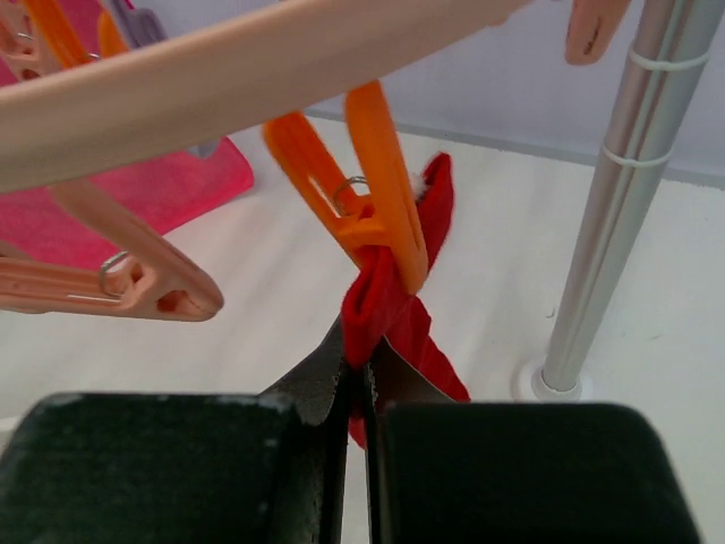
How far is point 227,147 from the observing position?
51.5 centimetres

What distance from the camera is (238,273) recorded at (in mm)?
495

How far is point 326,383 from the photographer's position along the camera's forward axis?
88mm

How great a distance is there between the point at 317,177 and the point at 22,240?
547 mm

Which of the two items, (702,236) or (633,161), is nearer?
(633,161)

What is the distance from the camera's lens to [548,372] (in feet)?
1.015

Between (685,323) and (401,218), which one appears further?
(685,323)

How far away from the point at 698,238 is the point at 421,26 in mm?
472

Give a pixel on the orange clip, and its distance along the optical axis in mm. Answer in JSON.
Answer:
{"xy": [380, 193], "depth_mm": 89}

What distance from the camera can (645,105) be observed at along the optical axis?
14.0 centimetres

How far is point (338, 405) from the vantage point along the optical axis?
2.99 inches

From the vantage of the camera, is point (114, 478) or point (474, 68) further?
point (474, 68)

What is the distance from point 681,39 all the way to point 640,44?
0.010 m

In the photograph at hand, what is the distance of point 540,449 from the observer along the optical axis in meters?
0.032

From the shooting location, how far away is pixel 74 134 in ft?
0.206

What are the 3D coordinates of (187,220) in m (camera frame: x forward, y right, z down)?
(0.558, -0.223, -0.064)

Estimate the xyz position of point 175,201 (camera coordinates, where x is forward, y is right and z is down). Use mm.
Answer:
(540, -231, -86)

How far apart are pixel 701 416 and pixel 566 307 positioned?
19.2 centimetres
